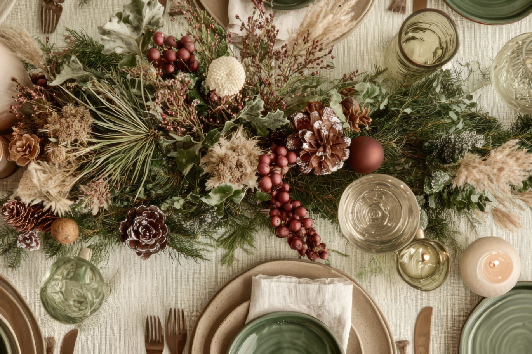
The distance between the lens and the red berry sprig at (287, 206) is 65.2 cm.
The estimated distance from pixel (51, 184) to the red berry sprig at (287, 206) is 27.8 cm.
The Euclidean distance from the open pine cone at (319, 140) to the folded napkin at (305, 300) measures 24.2 cm.
